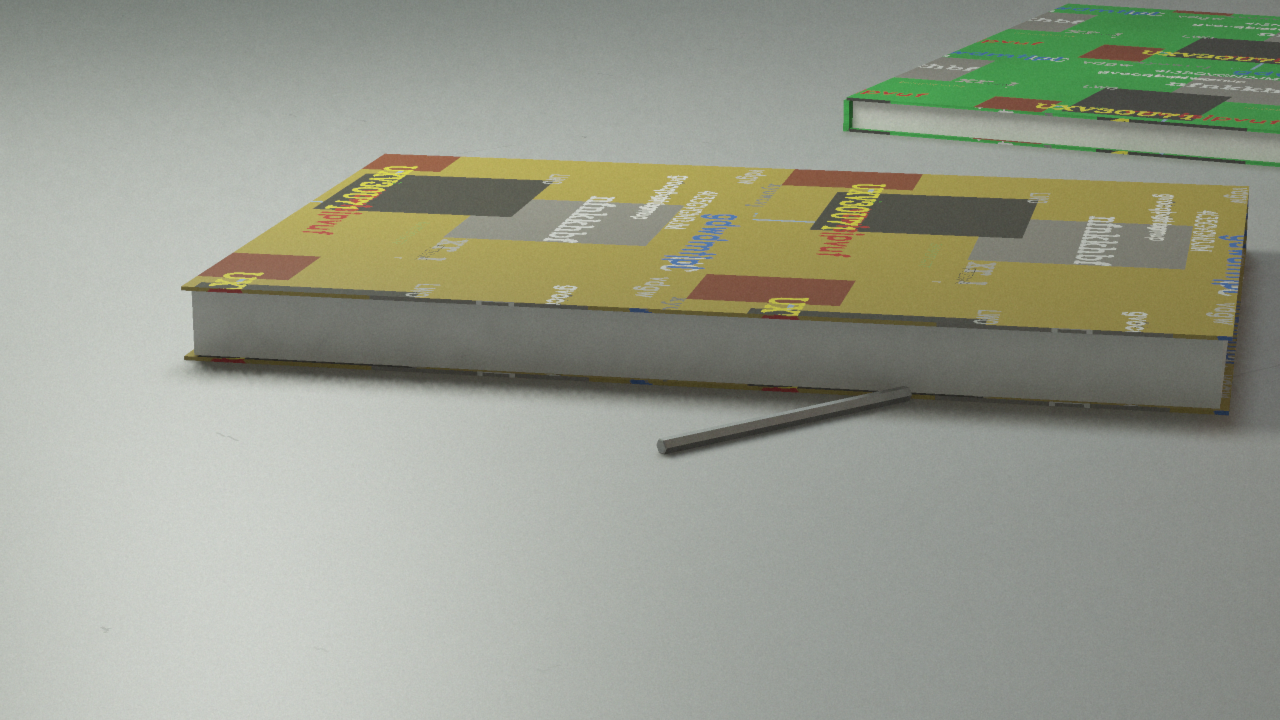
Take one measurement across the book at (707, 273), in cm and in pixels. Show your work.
Physical size ≈ 24.2 cm
Opposite edges: (236, 250), (1240, 300)
Size in pixels = √((1240 − 236)² + (300 − 250)²) = 1005 px
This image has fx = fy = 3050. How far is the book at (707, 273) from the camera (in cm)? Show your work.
Depth = focal length × physical size / size in pixels = 3050 × 24.2 / 1005 = 73.4 cm
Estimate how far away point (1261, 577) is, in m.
0.56
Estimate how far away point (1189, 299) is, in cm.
69.5
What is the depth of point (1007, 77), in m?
1.02
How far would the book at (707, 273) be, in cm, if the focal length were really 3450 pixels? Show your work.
Depth = focal length × physical size / size in pixels = 3450 × 24.2 / 1005 = 83.1 cm
